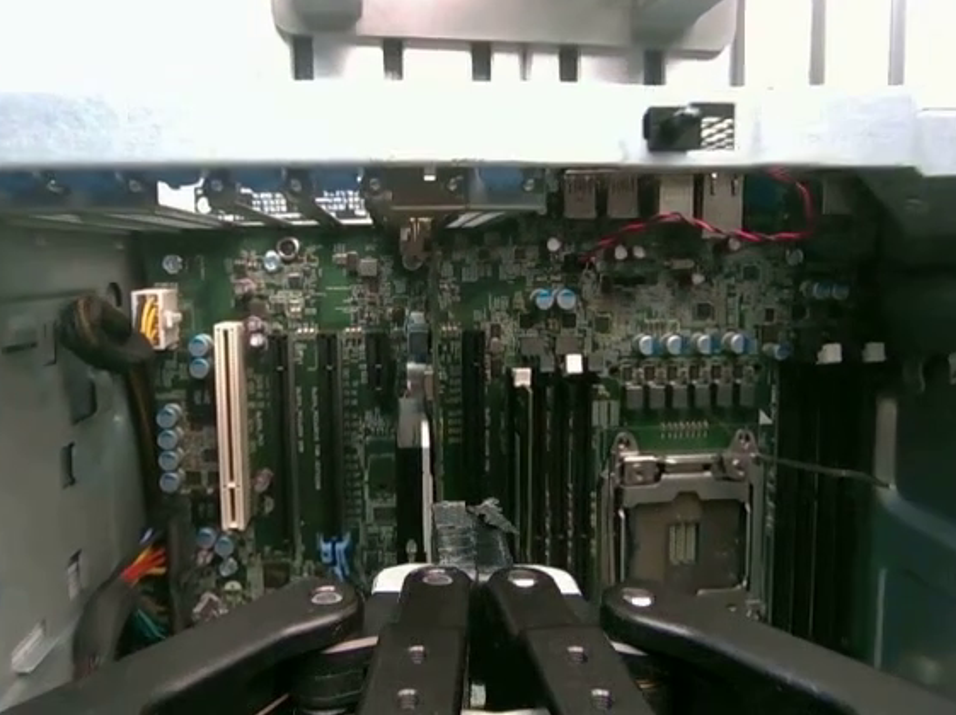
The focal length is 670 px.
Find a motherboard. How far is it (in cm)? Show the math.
Pixel: (564, 370)
Endpoints: (158, 408), (776, 399)
Apparent size = √((776 - 158)² + (408 - 399)²) = 618 px
Physical size ≈ 27.1 cm
Depth = focal length × physical size / apparent size = 670 × 27.1 / 618 = 29.4 cm
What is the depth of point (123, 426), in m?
0.271
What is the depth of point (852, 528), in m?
0.309
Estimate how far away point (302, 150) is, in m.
0.134
